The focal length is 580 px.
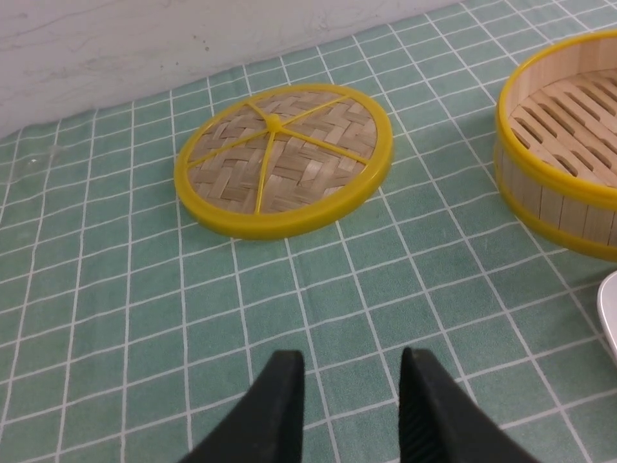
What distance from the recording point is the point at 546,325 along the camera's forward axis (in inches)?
16.82

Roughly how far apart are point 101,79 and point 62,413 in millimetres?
411

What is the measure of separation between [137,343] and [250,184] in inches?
7.02

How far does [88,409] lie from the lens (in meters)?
0.465

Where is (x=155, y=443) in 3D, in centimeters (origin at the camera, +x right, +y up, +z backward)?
(-11.2, -15.5, -43.1)

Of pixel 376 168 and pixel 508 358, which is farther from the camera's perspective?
pixel 376 168

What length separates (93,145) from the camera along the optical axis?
746mm

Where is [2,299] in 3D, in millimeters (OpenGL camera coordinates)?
(-296, -67, -578)

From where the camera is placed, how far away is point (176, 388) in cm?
46.1

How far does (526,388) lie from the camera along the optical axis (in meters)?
0.397

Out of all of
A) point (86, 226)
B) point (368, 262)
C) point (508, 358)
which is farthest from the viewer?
point (86, 226)

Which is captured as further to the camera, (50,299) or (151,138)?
(151,138)

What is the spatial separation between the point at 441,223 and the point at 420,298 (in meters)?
0.085

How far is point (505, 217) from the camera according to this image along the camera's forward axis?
506 millimetres

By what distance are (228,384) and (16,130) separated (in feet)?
1.546

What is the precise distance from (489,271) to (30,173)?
0.561 m

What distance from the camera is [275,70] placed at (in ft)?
2.501

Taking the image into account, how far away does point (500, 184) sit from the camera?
509 mm

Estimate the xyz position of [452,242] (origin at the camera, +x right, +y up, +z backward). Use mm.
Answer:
(125, -10, -504)

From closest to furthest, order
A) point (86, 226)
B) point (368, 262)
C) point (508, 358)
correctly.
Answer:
point (508, 358), point (368, 262), point (86, 226)

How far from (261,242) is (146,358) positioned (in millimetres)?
146

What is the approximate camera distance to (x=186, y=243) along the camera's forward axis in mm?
578
